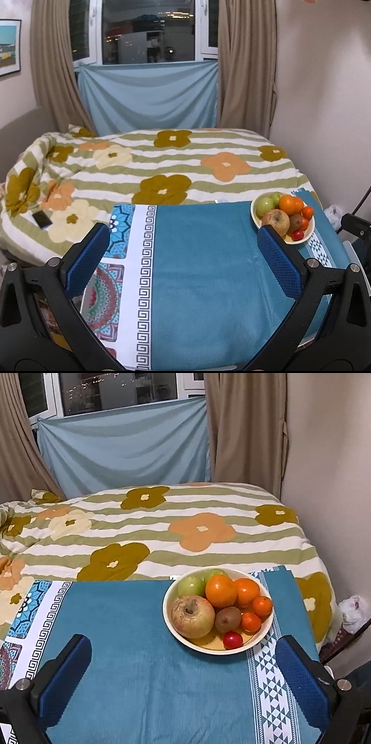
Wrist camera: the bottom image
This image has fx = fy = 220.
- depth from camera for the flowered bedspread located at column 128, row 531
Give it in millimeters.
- Maybe 967 mm.
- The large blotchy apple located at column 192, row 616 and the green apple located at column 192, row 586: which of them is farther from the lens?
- It's the green apple.
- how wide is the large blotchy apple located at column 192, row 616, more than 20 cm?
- nope
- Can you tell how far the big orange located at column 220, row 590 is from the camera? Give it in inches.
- The camera is 13.8 in from the big orange located at column 220, row 590.
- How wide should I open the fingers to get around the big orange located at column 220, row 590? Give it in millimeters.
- 52 mm or so.
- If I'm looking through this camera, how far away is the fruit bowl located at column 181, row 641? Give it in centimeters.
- I'd say 33.3 cm.
